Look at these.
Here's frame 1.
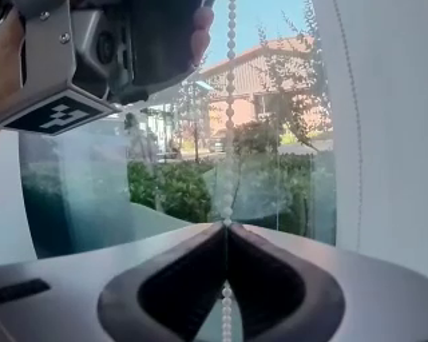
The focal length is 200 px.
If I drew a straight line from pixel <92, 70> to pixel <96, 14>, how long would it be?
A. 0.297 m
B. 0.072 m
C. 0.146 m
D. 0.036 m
D
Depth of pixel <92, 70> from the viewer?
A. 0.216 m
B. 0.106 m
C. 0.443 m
B
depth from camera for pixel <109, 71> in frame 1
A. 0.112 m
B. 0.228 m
A
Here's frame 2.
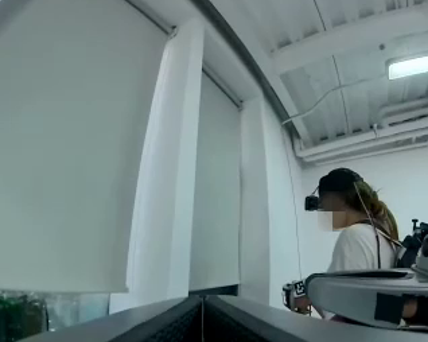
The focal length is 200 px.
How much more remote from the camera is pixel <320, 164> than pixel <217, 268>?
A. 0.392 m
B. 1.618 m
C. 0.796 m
B
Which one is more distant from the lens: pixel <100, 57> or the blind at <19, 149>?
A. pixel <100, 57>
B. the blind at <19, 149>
A
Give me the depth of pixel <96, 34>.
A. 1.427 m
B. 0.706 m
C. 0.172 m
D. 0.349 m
B
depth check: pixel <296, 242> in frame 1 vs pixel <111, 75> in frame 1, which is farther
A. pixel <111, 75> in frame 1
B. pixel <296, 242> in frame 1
A
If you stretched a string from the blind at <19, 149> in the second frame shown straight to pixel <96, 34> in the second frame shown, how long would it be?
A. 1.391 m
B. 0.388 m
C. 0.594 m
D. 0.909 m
C
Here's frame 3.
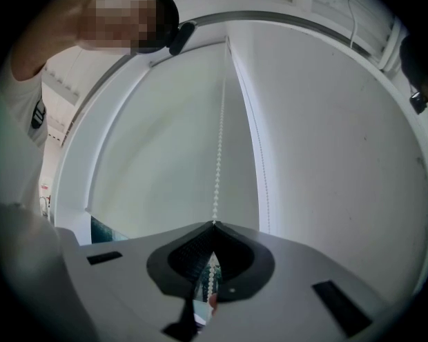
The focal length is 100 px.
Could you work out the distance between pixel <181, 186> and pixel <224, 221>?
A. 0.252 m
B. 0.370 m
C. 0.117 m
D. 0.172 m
C
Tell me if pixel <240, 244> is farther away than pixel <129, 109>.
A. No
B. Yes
A
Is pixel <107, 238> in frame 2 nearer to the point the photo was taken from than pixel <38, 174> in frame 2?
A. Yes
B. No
B
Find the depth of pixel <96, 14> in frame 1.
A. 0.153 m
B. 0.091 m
B
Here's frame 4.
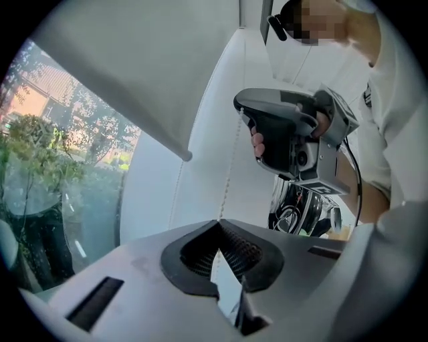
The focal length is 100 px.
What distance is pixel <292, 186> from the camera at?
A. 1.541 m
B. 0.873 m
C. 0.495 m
C
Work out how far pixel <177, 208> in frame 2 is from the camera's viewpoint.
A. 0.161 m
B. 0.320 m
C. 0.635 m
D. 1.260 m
C
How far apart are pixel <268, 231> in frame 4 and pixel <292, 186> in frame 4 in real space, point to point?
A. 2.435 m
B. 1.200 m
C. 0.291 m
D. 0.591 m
D
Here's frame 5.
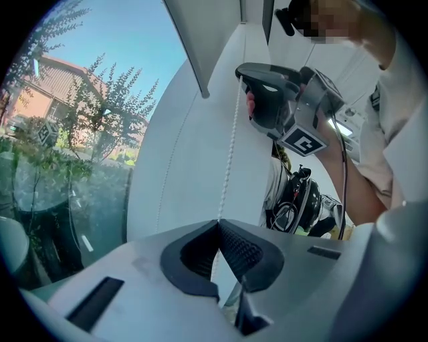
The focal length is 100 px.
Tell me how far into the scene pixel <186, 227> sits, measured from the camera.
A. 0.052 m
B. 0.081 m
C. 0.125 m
B
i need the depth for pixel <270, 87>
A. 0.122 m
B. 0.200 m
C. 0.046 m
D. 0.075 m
A
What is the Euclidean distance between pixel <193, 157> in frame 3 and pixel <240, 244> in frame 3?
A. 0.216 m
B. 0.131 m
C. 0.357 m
A
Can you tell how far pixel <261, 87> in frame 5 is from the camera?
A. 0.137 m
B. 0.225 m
A
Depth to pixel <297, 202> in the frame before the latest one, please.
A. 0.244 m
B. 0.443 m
B
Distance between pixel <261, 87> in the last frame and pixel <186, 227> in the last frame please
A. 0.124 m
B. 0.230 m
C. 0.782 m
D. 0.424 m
B
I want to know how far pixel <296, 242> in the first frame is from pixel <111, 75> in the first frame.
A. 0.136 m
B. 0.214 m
A
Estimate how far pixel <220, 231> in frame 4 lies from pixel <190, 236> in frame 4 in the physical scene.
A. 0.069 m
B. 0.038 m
B
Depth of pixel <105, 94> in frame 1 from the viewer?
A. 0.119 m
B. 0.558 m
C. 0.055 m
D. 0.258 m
A
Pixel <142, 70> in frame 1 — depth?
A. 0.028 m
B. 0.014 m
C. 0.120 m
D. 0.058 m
C
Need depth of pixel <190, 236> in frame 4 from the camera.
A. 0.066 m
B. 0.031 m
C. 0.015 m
A
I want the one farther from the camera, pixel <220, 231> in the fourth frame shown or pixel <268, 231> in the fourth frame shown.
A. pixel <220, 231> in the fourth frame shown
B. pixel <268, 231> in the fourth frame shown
A
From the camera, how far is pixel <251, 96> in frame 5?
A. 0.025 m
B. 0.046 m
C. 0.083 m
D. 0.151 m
D
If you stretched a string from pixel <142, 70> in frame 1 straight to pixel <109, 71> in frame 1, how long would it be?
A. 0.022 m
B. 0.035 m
A
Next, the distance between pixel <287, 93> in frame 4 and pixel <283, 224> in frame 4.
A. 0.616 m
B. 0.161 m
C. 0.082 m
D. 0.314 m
A
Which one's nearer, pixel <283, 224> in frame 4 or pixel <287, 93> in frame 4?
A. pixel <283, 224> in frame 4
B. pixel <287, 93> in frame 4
B
